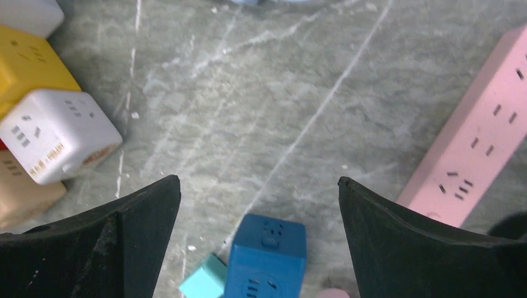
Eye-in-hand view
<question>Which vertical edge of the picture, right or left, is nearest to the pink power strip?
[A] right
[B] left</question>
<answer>[A]</answer>
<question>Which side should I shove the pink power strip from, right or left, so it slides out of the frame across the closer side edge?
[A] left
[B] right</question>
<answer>[A]</answer>
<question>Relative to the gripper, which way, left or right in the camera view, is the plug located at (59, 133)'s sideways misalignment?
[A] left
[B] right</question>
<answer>[A]</answer>
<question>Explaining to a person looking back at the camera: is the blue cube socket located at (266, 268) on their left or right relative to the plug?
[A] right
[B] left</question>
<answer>[B]</answer>
